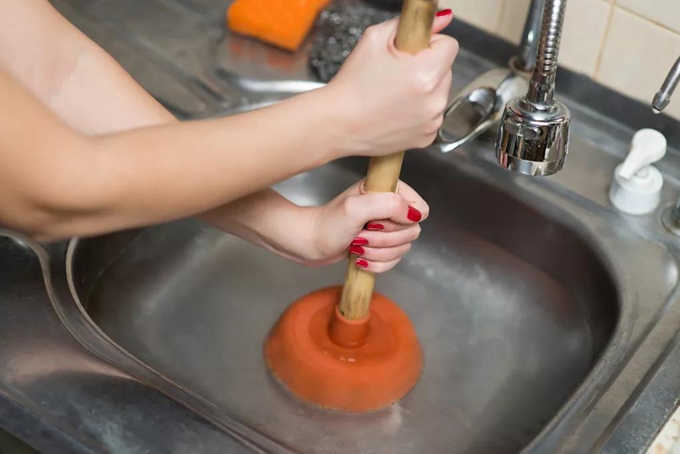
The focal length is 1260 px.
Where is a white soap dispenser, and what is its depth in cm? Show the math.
Location: (639, 175)
Endpoints: (628, 213), (653, 129)
Size in pixels = sqrt((653 - 628)^2 + (213 - 129)^2) = 88 px
True size ≈ 7.0 cm
Depth = focal length * true size / size in pixels = 1260 * 7.0 / 88 = 100.2 cm
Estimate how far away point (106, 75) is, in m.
0.91
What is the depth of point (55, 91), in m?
0.90
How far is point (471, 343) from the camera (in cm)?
106.9
